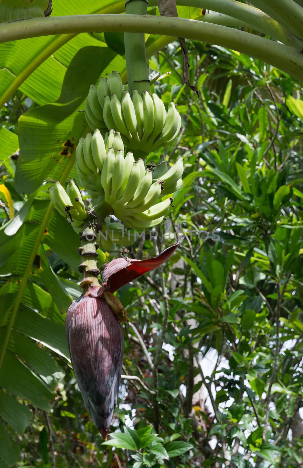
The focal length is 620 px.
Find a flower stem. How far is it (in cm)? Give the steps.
Location: (88, 256)
Opposite edges: (87, 288), (88, 219)
Span in the image = √((88 - 87)² + (288 - 219)²) = 69 px
Actual span ≈ 13.8 cm
Depth = focal length × actual span / span in the image = 620 × 13.8 / 69 = 124.0 cm
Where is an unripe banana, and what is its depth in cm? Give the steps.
Location: (108, 173)
Opposite edges: (106, 201), (110, 148)
Span in the image = √((110 - 106)² + (201 - 148)²) = 53 px
Actual span ≈ 11.5 cm
Depth = focal length × actual span / span in the image = 620 × 11.5 / 53 = 134.5 cm
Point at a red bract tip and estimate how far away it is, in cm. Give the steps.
Location: (132, 268)
Opposite edges: (102, 281), (182, 239)
Span in the image = √((182 - 102)² + (281 - 239)²) = 90 px
Actual span ≈ 17.7 cm
Depth = focal length × actual span / span in the image = 620 × 17.7 / 90 = 121.9 cm
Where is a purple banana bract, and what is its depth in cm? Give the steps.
Location: (103, 336)
Opposite edges: (102, 435), (120, 259)
Span in the image = √((120 - 102)² + (435 - 259)²) = 177 px
Actual span ≈ 33.1 cm
Depth = focal length × actual span / span in the image = 620 × 33.1 / 177 = 115.9 cm
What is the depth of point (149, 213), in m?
1.397
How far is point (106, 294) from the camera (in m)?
1.204
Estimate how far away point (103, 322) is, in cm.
115.7
